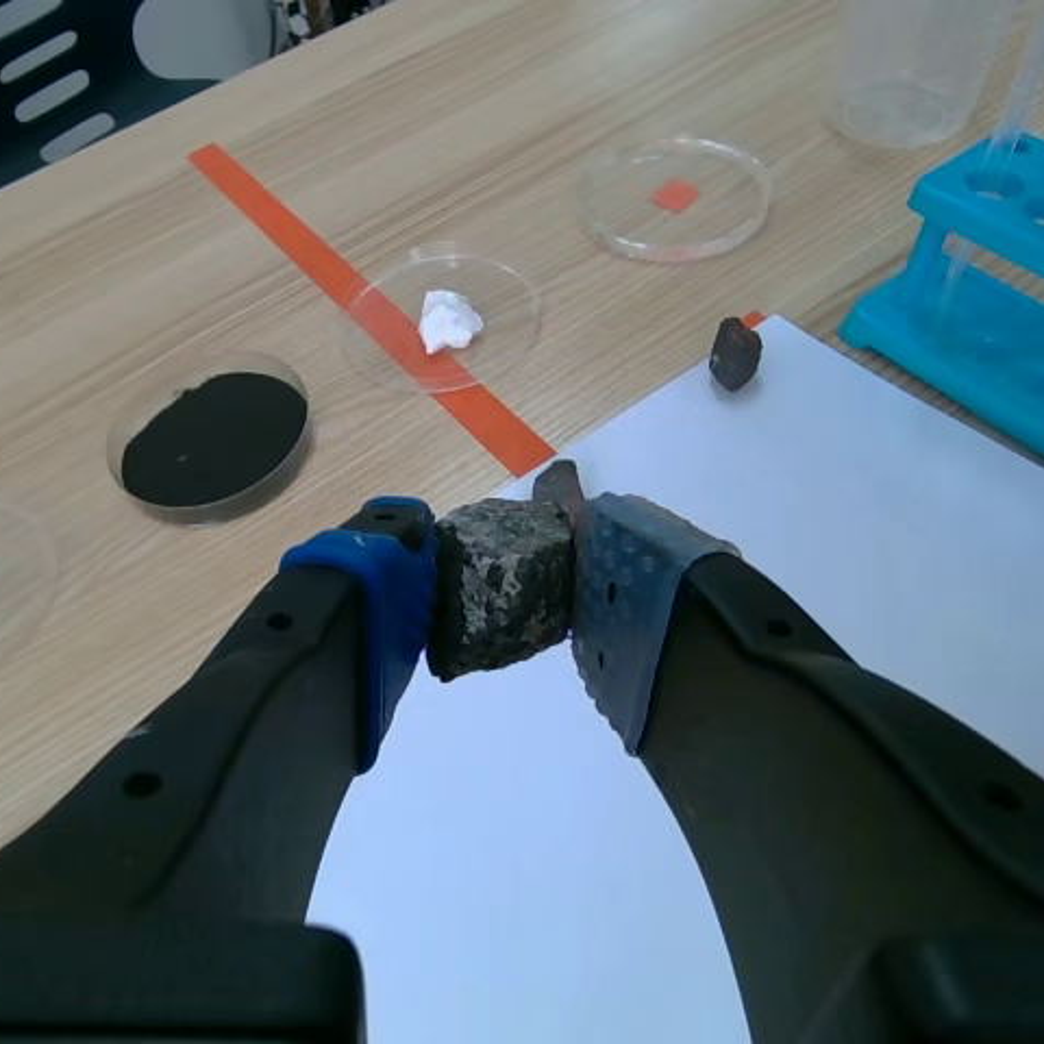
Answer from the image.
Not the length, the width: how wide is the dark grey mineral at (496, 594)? About 24 millimeters.
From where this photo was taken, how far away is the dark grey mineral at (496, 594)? About 140 millimeters.
